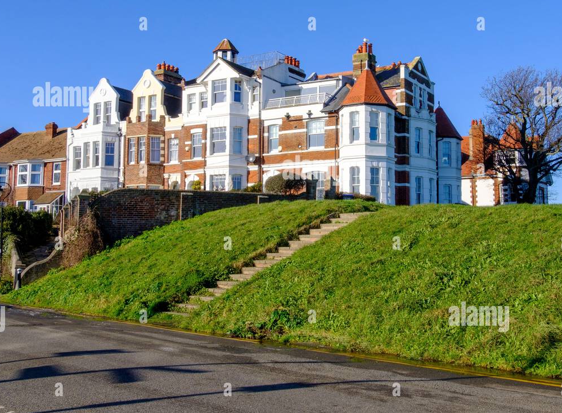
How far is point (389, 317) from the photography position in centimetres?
1327

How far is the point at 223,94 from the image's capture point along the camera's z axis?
42.4 meters

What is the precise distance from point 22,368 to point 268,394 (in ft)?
15.5

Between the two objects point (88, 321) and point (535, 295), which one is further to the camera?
point (88, 321)

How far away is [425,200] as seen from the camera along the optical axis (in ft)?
132

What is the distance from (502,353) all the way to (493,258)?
404cm

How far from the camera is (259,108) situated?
4160 centimetres

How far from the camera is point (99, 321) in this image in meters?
17.6

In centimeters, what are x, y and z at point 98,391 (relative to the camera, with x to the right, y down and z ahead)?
(-260, 264, 880)

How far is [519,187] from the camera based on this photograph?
154 ft

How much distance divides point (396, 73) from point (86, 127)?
24.5 meters

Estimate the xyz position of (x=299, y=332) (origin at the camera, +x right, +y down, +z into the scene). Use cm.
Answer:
(44, 293, 1400)

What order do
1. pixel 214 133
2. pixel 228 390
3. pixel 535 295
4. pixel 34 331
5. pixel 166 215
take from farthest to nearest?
1. pixel 214 133
2. pixel 166 215
3. pixel 34 331
4. pixel 535 295
5. pixel 228 390

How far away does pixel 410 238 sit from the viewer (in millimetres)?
17481

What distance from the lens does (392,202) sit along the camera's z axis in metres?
37.9

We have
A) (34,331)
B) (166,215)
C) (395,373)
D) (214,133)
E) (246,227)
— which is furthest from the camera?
(214,133)

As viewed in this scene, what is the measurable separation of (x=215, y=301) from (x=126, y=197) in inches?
497

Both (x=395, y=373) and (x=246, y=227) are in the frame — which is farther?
(x=246, y=227)

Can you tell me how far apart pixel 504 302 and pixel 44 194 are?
45.8 meters

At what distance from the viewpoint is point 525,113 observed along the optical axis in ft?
133

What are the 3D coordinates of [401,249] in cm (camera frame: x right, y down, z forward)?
(343, 122, 1691)

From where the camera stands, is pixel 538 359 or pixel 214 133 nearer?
pixel 538 359

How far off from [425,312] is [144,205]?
59.9 feet
